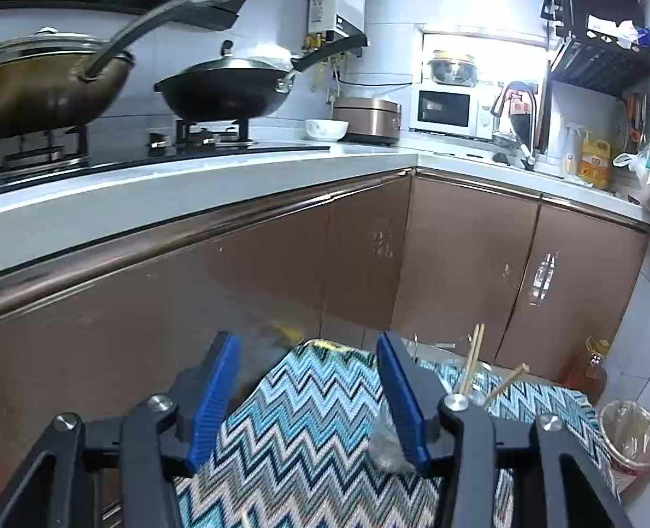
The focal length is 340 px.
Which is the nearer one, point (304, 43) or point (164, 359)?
point (164, 359)

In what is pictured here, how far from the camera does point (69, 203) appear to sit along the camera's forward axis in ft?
0.663

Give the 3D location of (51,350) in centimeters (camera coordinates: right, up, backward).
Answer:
(-23.2, -7.8, -20.9)

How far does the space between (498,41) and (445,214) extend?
106.4 centimetres

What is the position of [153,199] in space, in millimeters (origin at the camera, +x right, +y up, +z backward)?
(-157, 58, -276)

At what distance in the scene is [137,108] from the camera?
28.80 inches

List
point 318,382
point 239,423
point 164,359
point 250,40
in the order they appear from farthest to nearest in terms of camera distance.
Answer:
point 250,40 → point 318,382 → point 239,423 → point 164,359

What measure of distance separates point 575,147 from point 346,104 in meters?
1.107

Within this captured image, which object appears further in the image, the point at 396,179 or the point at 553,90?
the point at 553,90

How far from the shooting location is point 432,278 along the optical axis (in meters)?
1.188

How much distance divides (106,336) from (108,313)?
0.024 m

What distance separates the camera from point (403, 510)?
316 mm

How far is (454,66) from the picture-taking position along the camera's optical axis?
1327mm

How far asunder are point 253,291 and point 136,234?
0.211m

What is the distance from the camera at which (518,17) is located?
1113 millimetres

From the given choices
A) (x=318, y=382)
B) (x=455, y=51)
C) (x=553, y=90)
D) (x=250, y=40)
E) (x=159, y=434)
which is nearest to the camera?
(x=159, y=434)

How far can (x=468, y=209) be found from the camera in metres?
1.048

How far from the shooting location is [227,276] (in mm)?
405

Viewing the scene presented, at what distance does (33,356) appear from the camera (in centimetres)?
19.3

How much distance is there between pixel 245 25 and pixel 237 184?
0.979m

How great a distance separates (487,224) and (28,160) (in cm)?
120.6

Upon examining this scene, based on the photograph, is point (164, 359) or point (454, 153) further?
point (454, 153)

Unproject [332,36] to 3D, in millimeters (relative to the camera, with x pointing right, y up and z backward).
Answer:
(44, 978, -1210)
